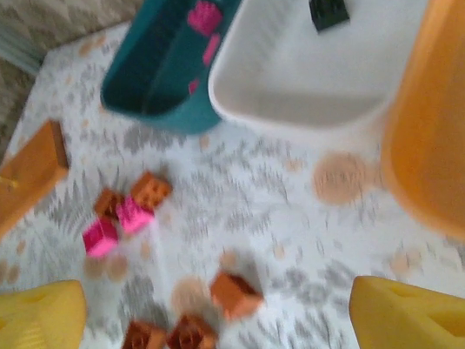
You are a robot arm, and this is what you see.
After a horizontal flip (left swapped with right), which half of the image would the small magenta pink plastic brick at (102,236) be in, left or right?
right
Could the gripper sweep through the whole left half of the photo and hit the part of the teal tray at (156,63)?
yes
